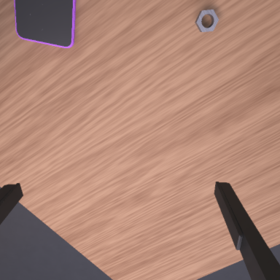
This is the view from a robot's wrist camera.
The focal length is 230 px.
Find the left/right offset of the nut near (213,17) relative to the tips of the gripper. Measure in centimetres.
right 9.7 centimetres
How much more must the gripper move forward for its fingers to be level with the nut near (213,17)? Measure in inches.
~10.3 inches
